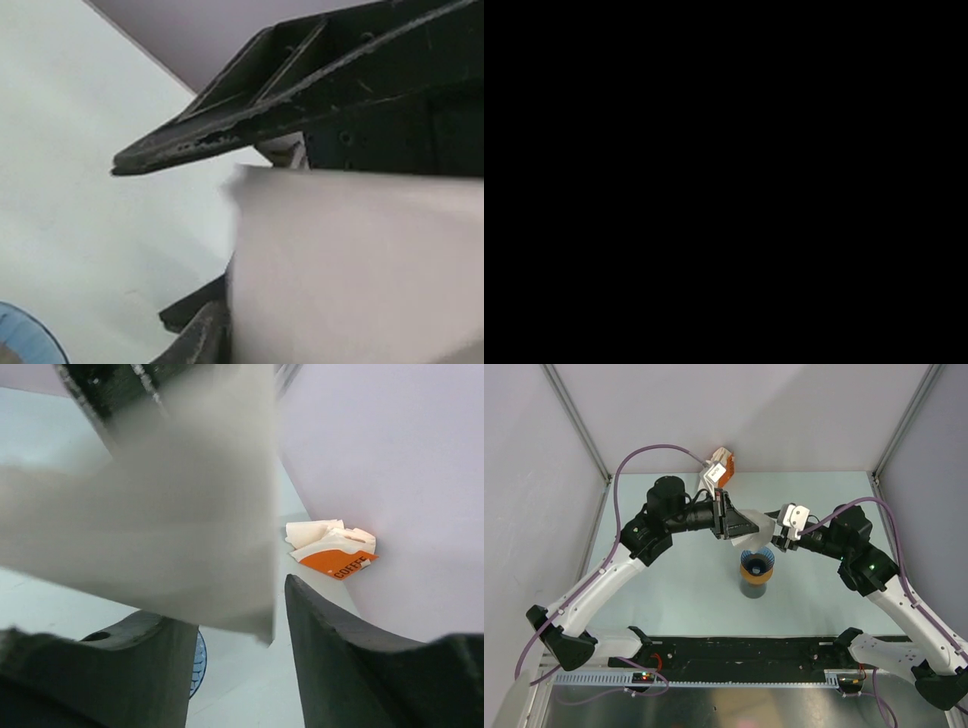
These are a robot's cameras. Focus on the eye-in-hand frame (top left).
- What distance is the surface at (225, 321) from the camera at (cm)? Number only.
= 13.7
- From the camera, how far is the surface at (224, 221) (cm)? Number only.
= 70.5
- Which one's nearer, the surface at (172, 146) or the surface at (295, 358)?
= surface at (295, 358)
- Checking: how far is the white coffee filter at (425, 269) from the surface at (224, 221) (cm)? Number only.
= 59.1
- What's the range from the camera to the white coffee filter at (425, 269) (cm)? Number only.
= 11.8
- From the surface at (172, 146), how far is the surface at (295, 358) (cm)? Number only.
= 6.6
